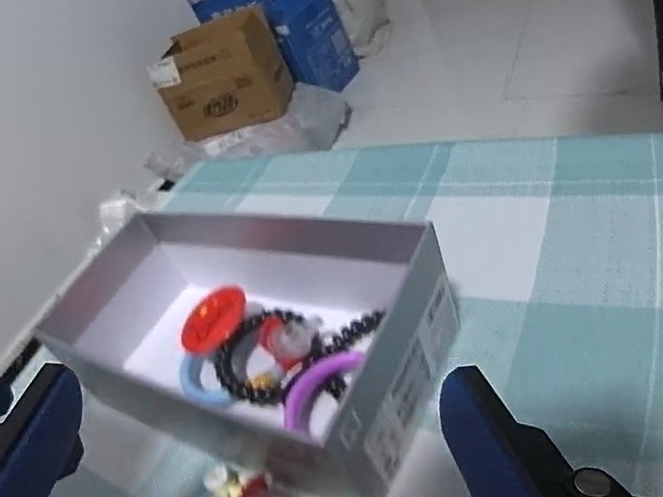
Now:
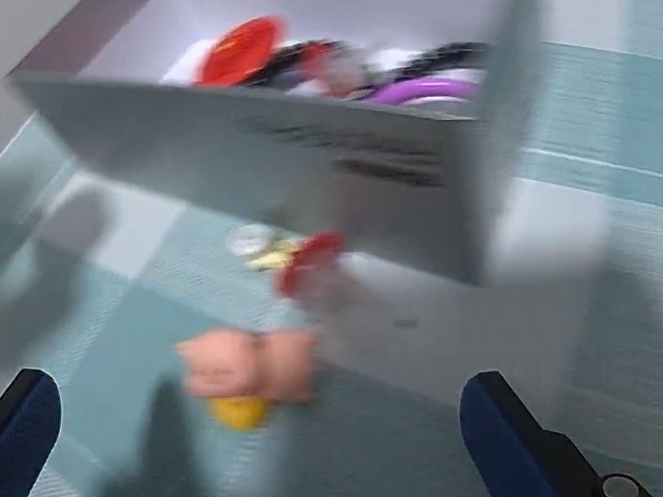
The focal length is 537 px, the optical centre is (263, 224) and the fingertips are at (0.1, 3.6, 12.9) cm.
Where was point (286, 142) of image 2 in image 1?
[224, 429]
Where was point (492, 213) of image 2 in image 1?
[384, 469]
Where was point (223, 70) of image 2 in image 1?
[199, 335]
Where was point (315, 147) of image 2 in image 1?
[242, 436]
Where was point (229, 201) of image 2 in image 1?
[200, 447]
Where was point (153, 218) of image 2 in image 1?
[147, 448]
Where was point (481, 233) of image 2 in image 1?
[373, 485]
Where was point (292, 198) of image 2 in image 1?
[242, 449]
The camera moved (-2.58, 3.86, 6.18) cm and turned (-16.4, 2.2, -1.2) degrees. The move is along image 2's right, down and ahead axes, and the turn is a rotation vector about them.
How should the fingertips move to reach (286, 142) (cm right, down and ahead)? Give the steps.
Same point in image 1: (224, 429)
Lens distortion: too large to triangulate
Estimated depth: about 12.8 cm
Right of the camera = (x - centre x) * depth / focal length = (286 - 263) * 12.8 / 537 = 0.5 cm
Down from the camera = (y - centre y) * depth / focal length = (142 - 224) * 12.8 / 537 = -2.0 cm
Offset = (right, down, depth) - fingertips = (0.5, -2.0, 12.8) - (0.1, 3.6, 12.9) = (0.4, -5.6, -0.1) cm
Between the fingers? no
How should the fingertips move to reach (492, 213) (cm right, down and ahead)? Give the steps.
Same point in image 1: (384, 469)
Lens distortion: large, but it mostly cancels out here
With the camera's turn undone = (384, 469) rotated by (16.4, -2.2, 1.2) degrees = (350, 302)
Shift in x = 350 - 492 = -142 px
Pixels from centre = 350 - 263 = 87 px
Depth = (focal length * move right - pixels from centre * move ahead) / shift = (537 * (-2.58) - 87 * 6.18) / (-142) = (-1385.46 - 537.66) / (-142) = -1923.12 / (-142) = 13.5 cm
Right of the camera: about 6.2 cm
Down from the camera: about -0.3 cm
Offset = (right, down, depth) - fingertips = (6.2, -0.3, 13.5) - (0.1, 3.6, 12.9) = (6.1, -3.9, 0.6) cm
Between the fingers? no
